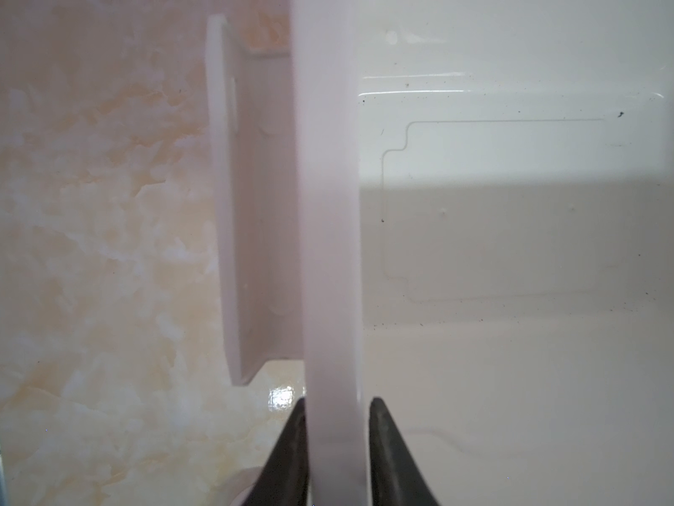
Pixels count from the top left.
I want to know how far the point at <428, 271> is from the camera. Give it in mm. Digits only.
244
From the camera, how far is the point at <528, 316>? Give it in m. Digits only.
0.252
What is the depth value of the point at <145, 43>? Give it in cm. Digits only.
20.9
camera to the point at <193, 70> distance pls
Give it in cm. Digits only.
21.3
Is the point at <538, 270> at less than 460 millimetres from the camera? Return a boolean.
True
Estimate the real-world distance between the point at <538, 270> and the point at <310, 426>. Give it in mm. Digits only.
258
